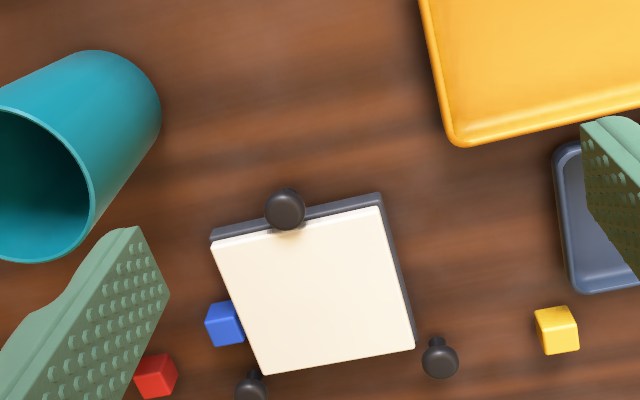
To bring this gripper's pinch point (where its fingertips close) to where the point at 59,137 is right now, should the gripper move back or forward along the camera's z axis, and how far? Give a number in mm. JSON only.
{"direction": "forward", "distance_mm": 76}

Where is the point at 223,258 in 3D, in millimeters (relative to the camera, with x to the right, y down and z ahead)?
(-54, 33, 338)

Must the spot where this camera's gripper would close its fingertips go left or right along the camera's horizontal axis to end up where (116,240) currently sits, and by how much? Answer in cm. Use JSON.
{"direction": "left", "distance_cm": 5.7}

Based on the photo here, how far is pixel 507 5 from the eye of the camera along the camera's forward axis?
0.284 metres

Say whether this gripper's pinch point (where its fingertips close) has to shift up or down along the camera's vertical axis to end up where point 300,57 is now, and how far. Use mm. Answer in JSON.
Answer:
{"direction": "up", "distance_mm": 76}

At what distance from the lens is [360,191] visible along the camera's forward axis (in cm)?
33.6

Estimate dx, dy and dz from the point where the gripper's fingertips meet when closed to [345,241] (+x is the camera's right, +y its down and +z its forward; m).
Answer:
(0.005, 0.018, 0.182)

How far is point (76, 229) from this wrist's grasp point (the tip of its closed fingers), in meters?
0.163

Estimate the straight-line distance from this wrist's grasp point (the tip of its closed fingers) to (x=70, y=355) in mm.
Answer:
69

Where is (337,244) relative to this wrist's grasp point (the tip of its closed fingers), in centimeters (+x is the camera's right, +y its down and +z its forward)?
(0.1, 2.0, 18.3)

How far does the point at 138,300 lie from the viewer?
0.141 metres

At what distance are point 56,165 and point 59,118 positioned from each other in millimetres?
90

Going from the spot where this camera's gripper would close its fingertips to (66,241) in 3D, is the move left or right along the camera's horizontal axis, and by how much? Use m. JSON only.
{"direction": "left", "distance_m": 0.115}

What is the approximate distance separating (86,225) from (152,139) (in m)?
0.083

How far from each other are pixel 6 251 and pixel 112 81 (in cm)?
8.8

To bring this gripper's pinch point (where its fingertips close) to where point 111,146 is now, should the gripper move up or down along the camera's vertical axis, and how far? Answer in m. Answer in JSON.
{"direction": "up", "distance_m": 0.026}

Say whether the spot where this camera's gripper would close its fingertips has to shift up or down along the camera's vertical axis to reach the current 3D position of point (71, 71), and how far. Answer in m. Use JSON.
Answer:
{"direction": "up", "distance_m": 0.061}

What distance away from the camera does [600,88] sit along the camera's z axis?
0.299 metres

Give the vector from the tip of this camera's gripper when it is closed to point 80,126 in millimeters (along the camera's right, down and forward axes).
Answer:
(-102, -33, 90)

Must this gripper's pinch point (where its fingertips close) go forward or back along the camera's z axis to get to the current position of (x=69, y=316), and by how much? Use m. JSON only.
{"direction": "back", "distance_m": 0.028}
